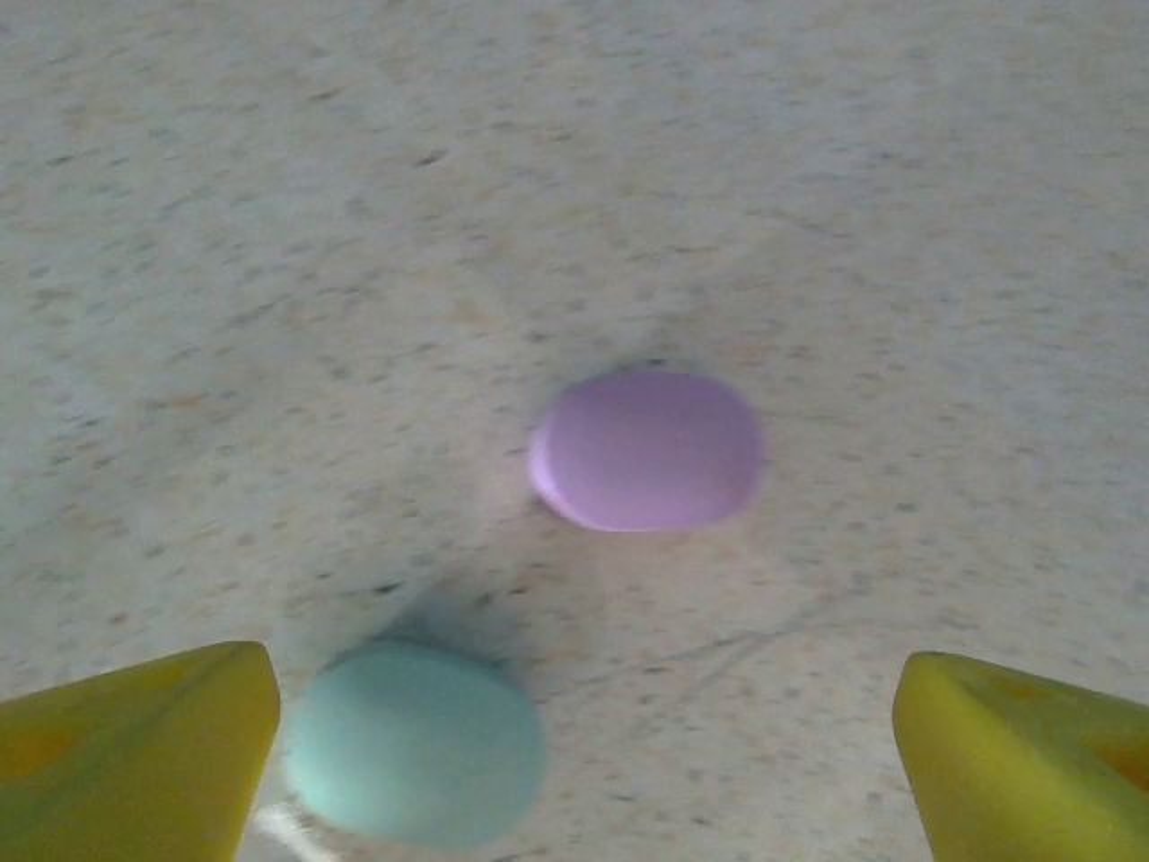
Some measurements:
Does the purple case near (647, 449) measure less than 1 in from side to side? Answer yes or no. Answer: No.
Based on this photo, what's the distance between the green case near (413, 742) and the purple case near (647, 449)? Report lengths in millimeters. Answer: About 86 mm.
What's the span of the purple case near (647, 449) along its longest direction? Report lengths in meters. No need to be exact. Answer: About 0.06 m.
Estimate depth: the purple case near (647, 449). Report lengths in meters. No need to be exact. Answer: About 0.17 m.
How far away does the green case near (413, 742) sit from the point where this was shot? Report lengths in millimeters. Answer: About 155 mm.
